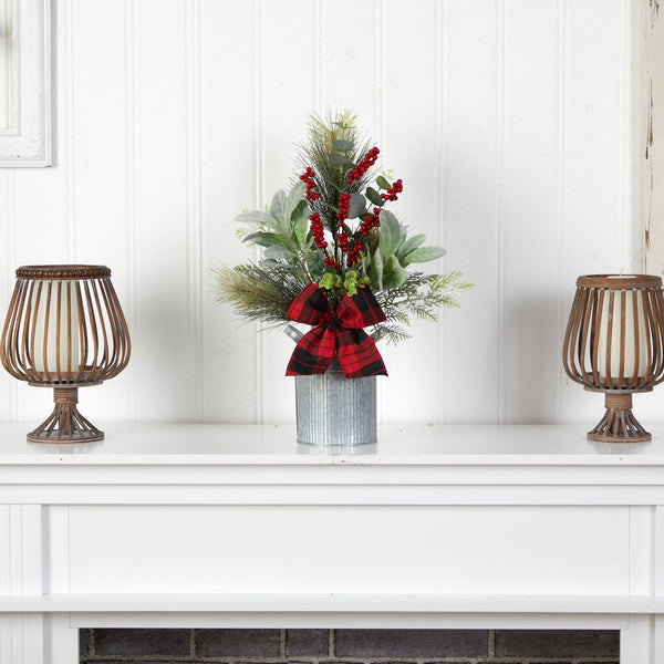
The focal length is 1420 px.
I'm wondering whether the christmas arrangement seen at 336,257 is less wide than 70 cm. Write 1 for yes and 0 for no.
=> 1
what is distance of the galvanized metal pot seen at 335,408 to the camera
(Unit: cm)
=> 210.8 cm
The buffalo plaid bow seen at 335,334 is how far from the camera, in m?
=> 2.080 m
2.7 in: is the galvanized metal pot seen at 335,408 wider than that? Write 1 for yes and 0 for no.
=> 1
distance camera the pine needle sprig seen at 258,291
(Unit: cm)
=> 212.9 cm
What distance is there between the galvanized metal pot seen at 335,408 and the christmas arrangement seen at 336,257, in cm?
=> 22.6 cm
